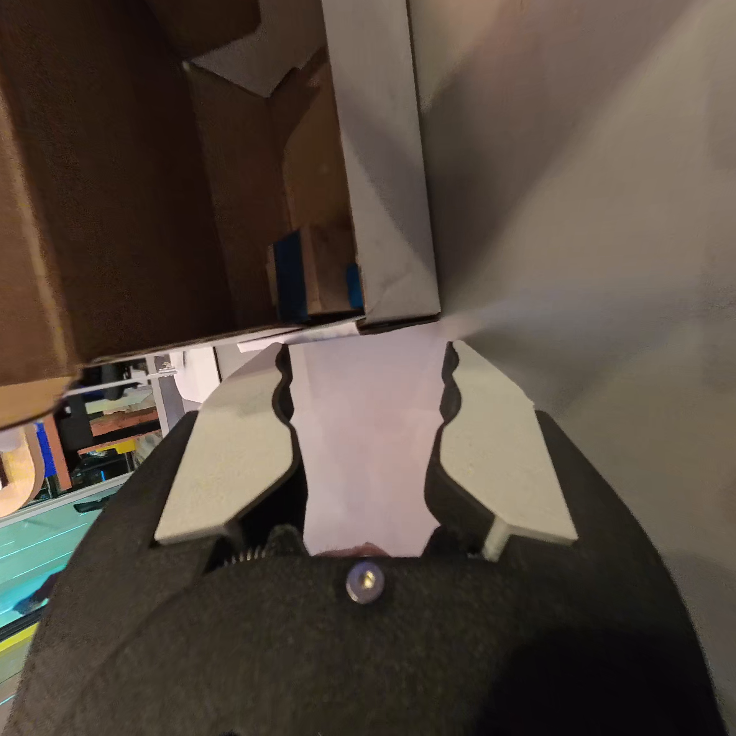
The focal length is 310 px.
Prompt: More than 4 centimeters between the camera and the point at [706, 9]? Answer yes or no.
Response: Yes

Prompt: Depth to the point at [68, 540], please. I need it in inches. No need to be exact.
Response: About 161 inches.

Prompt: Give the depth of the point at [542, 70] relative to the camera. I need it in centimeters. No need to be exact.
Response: About 10 centimeters.

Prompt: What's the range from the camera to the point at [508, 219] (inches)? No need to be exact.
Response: About 5 inches from the camera.

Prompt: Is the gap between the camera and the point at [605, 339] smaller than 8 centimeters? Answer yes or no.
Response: No

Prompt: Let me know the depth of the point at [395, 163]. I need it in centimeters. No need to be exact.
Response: Estimated at 12 centimeters.

